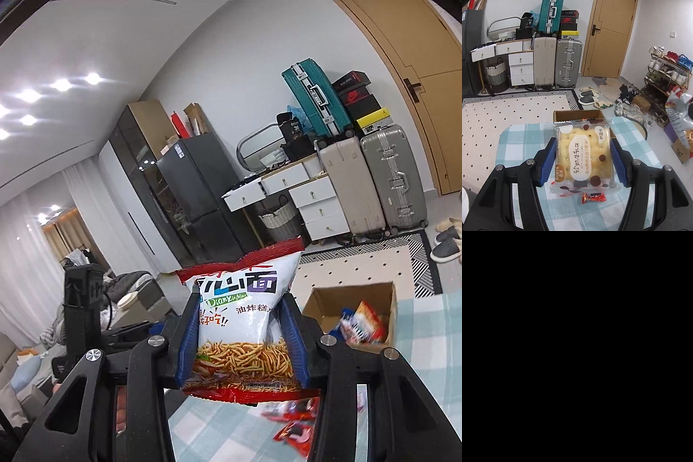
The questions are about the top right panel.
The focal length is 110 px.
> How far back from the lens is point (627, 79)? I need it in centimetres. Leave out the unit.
278
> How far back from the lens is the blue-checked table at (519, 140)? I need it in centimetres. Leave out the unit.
52
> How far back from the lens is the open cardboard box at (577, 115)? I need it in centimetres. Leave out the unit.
58
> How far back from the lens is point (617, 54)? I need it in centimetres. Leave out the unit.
253
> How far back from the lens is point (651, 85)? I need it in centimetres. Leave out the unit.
183
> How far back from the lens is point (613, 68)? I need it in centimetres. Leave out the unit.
278
